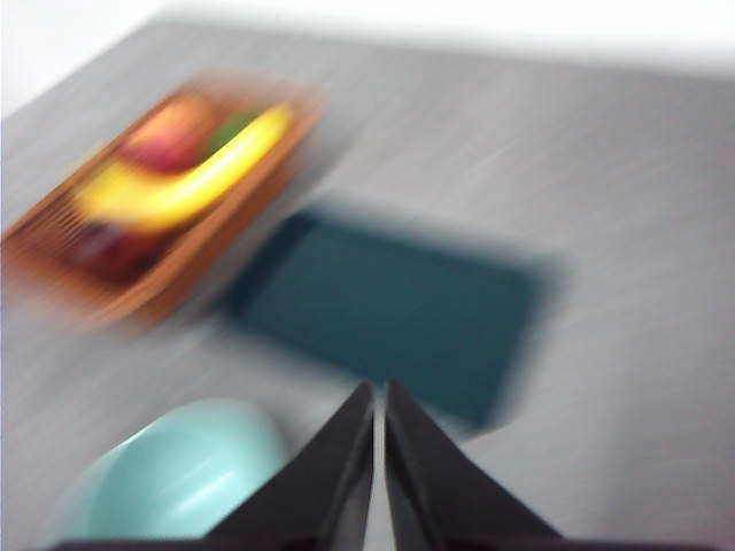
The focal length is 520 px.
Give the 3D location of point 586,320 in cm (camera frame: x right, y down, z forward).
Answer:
(16.4, 3.7, 40.7)

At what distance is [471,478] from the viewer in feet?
0.260

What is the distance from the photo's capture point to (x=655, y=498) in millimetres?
320

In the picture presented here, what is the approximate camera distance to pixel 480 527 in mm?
68

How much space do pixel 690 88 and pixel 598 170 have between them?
170 mm

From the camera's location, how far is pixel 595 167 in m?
0.518

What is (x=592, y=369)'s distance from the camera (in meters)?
0.380

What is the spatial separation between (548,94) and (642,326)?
0.325 metres

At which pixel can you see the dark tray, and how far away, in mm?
(396, 311), 433 mm

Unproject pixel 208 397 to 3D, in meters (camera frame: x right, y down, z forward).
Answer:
(-0.132, 0.097, 0.408)

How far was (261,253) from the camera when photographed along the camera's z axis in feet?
1.637

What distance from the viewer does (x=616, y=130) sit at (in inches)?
21.59

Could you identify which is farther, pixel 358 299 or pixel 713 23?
pixel 713 23

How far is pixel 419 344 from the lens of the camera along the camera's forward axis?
409 millimetres

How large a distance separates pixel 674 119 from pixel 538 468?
0.410 meters

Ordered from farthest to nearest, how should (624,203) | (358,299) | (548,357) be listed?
(624,203)
(358,299)
(548,357)

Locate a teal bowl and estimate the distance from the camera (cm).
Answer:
(173, 475), 35.6 cm

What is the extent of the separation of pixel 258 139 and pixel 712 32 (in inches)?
20.31

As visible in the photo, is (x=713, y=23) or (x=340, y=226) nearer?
(x=340, y=226)
